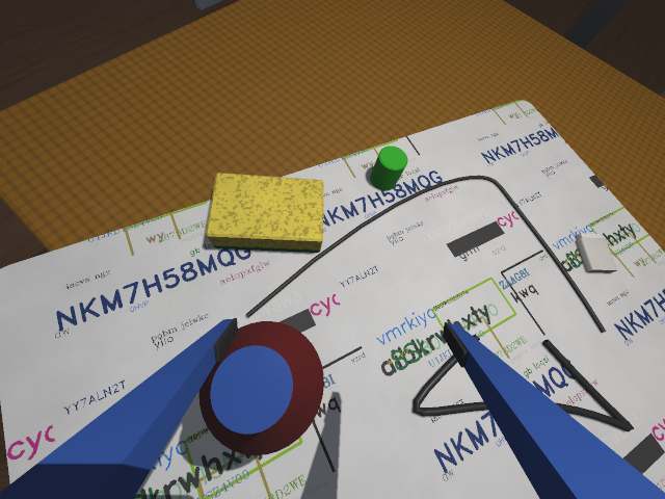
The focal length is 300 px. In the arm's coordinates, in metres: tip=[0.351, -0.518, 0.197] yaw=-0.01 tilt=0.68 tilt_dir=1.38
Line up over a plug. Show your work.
Plug: pixel (595, 254)
Spot straight below the gripper: (315, 349)
Error right in the picture ≈ 0.305 m
Error up in the picture ≈ 0.109 m
Picture right, in the arm's axes = (cos(yaw), sin(yaw)) = (cos(-0.01), sin(-0.01)) = (1.000, -0.010)
Picture up, in the arm's axes = (-sin(yaw), cos(yaw)) = (0.010, 1.000)
Move = error right × picture right + error up × picture up = 0.305 × (1.000, -0.010) + 0.109 × (0.010, 1.000) = (0.306, 0.106) m
Target = tip + move = (0.351, -0.518) + (0.306, 0.106) = (0.657, -0.412) m
Distance to move = √(0.306² + 0.106²) = 0.324 m
Lined up before moving (within 0.02 m)? 0.324 ≥ 0.02, so no
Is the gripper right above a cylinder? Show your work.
Cylinder: pixel (388, 167)
Spot straight below the gripper: (315, 349)
Error right in the picture ≈ 0.062 m
Error up in the picture ≈ 0.174 m
Picture right, in the arm's axes = (cos(yaw), sin(yaw)) = (cos(-0.01), sin(-0.01)) = (1.000, -0.010)
Picture up, in the arm's axes = (-sin(yaw), cos(yaw)) = (0.010, 1.000)
Move = error right × picture right + error up × picture up = 0.062 × (1.000, -0.010) + 0.174 × (0.010, 1.000) = (0.064, 0.173) m
Target = tip + move = (0.351, -0.518) + (0.064, 0.173) = (0.415, -0.345) m
Distance to move = √(0.064² + 0.173²) = 0.184 m
Lined up (within 0.02 m)? 0.184 ≥ 0.02, so no
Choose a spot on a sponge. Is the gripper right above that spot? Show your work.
Sponge: pixel (266, 213)
Spot straight below the gripper: (315, 349)
Error right in the picture ≈ -0.053 m
Error up in the picture ≈ 0.114 m
Picture right, in the arm's axes = (cos(yaw), sin(yaw)) = (cos(-0.01), sin(-0.01)) = (1.000, -0.010)
Picture up, in the arm's axes = (-sin(yaw), cos(yaw)) = (0.010, 1.000)
Move = error right × picture right + error up × picture up = -0.053 × (1.000, -0.010) + 0.114 × (0.010, 1.000) = (-0.052, 0.115) m
Target = tip + move = (0.351, -0.518) + (-0.052, 0.115) = (0.299, -0.403) m
Distance to move = √((-0.052)² + 0.115²) = 0.126 m
Lined up (within 0.02 m)? 0.126 ≥ 0.02, so no
